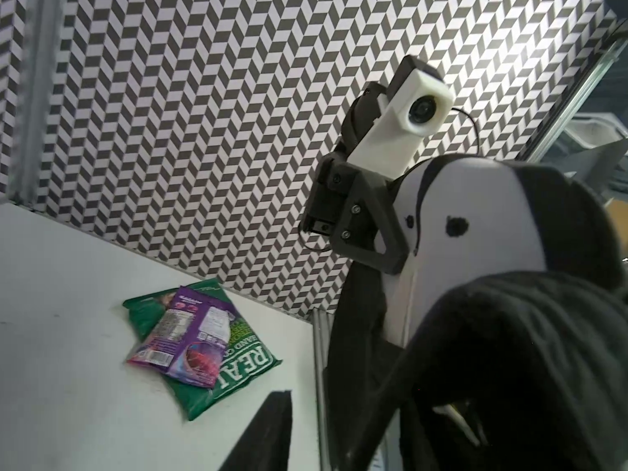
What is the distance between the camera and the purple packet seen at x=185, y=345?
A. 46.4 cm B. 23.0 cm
A
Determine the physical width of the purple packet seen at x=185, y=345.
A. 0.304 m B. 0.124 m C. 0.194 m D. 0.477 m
B
